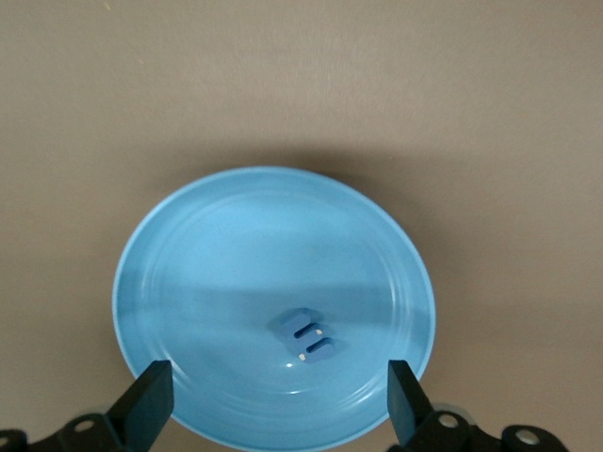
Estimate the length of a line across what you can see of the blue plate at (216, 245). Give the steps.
True size ~ 19.5 cm
Edges: (112, 309), (434, 309)
Apparent size = 434 - 112 = 322 px
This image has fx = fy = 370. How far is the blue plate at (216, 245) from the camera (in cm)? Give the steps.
Distance from the camera = focal length * true size / apparent size = 370 * 19.5 / 322 = 22.4 cm
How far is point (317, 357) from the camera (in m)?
0.247
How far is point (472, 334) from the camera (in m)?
0.252
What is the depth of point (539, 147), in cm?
21.5
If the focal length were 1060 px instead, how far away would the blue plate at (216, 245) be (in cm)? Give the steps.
Distance from the camera = focal length * true size / apparent size = 1060 * 19.5 / 322 = 64.2 cm
